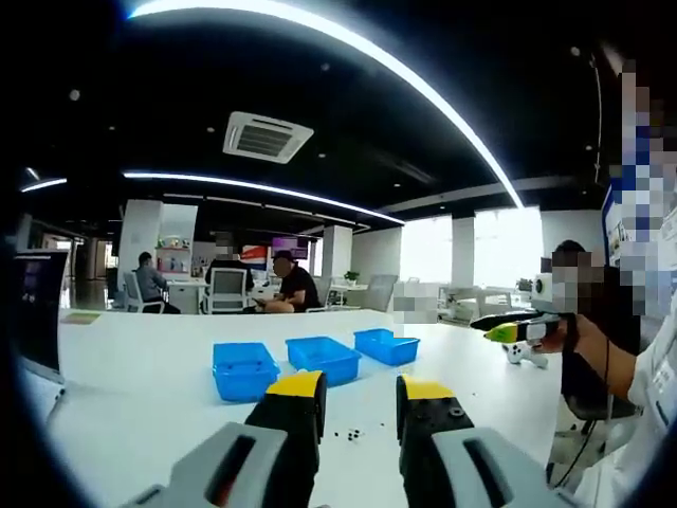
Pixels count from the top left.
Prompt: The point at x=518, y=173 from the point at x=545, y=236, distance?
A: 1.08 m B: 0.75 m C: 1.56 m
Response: C

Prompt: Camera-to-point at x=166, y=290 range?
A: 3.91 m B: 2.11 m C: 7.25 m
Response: B

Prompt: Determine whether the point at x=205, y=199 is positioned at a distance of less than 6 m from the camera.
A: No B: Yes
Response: B

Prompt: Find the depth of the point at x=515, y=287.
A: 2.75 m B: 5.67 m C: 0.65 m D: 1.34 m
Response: A

